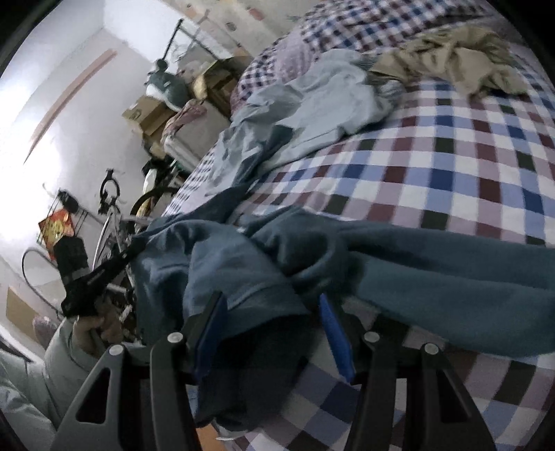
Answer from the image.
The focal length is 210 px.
From where the camera is, is the spot at pixel column 401, row 90 the more distant one compared to the spot at pixel column 267, row 346? Reply YES or NO. -> YES
Tell me how far into the scene the spot at pixel column 289, row 92 sits, measured from the camera. Answer in a sentence. -> From the lens, the spot at pixel column 289, row 92 is about 534 millimetres away.
What depth does the camera see the spot at pixel column 203, row 107 at? Answer in a sentence. -> Along the camera's viewing axis, the spot at pixel column 203, row 107 is 1225 millimetres out.
What is the depth separation between the spot at pixel column 444, row 159 and the spot at pixel column 147, row 218, the farther of the two? Answer in a sentence. -> The camera's distance to the spot at pixel column 147, row 218 is greater than its distance to the spot at pixel column 444, row 159 by 1337 millimetres.
the depth at the spot at pixel column 273, row 414? Answer in a sentence. -> Seen from the camera, the spot at pixel column 273, row 414 lies at a depth of 123 millimetres.
